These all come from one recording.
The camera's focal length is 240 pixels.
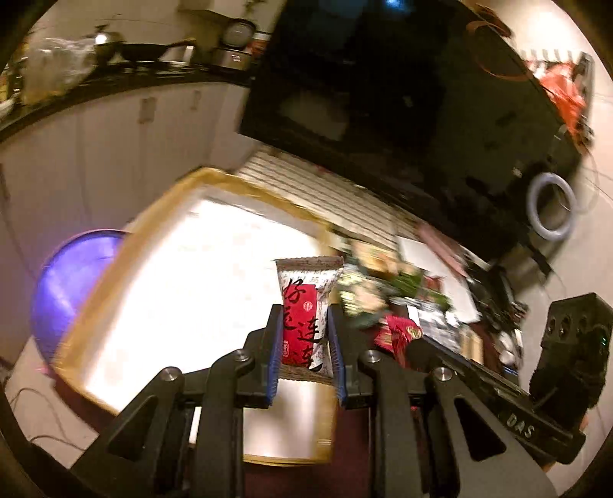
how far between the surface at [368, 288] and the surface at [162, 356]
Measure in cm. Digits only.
24.3

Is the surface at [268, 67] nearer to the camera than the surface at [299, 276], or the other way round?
surface at [299, 276]

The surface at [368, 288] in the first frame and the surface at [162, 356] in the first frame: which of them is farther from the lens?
surface at [368, 288] in the first frame

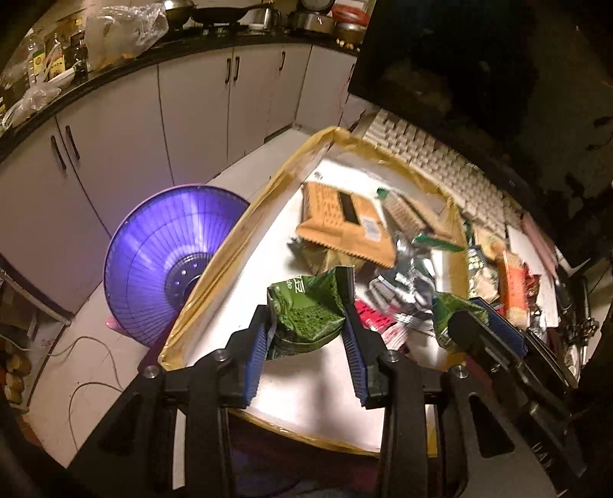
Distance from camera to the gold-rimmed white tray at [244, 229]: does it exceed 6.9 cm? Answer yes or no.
yes

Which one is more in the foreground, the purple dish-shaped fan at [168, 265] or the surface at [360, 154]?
surface at [360, 154]

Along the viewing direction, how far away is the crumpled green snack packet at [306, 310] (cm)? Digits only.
10.9

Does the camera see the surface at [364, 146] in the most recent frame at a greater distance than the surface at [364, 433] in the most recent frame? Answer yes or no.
yes

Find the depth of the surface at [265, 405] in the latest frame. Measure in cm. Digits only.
12.4

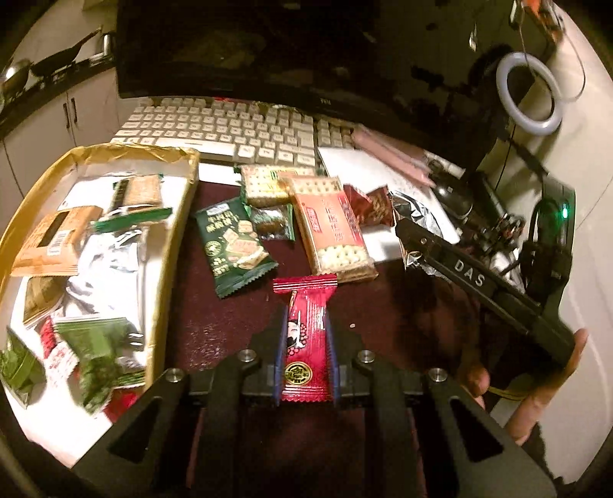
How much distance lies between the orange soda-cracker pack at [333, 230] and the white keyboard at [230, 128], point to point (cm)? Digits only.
19.3

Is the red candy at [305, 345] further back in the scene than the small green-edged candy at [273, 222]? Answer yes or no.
no

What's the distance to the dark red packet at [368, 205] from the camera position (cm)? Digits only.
23.5

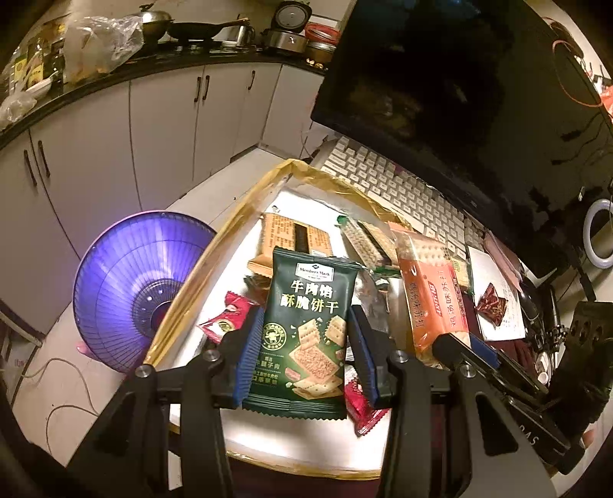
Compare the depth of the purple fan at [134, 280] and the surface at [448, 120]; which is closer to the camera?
surface at [448, 120]

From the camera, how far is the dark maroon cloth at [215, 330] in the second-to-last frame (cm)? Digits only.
15.2

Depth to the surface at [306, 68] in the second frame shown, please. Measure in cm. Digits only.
122.9

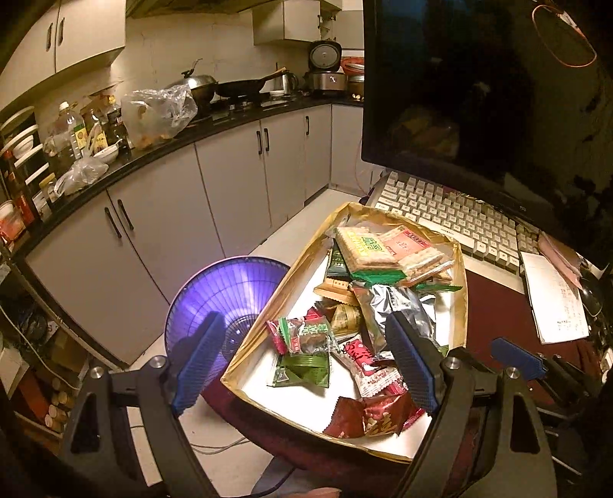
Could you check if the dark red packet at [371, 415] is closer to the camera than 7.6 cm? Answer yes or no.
no

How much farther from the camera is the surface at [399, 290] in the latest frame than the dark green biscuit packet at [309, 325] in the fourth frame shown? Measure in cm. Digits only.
9.6

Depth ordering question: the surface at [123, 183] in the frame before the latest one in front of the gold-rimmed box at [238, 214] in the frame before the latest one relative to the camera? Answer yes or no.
no

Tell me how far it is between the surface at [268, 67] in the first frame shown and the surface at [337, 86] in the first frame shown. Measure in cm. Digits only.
12.2

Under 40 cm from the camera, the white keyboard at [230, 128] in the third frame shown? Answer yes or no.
yes

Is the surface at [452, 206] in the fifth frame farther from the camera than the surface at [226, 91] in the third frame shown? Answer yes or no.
yes

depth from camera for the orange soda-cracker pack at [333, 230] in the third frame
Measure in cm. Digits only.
20.7

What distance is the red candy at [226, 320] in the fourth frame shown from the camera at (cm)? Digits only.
14.0

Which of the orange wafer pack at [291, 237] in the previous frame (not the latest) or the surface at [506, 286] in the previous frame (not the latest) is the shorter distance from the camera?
orange wafer pack at [291, 237] in the previous frame (not the latest)

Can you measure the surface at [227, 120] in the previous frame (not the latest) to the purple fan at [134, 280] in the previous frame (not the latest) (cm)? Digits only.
108.2

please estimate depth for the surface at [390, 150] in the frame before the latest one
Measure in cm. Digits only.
37.1

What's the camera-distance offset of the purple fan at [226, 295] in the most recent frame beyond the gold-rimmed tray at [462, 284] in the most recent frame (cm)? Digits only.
28.1

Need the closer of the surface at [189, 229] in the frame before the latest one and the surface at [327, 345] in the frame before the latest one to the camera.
surface at [327, 345] in the frame before the latest one

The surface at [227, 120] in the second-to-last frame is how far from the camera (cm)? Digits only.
111.2

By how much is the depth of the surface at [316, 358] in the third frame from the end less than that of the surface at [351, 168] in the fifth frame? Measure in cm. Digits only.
156.3

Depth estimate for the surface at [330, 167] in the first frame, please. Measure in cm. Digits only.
41.5

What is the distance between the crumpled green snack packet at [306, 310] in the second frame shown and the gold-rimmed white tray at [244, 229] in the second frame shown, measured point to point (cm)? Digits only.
7.0

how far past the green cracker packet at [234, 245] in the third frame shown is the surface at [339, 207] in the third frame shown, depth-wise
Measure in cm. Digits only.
3.8

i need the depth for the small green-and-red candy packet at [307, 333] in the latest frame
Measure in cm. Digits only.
17.9

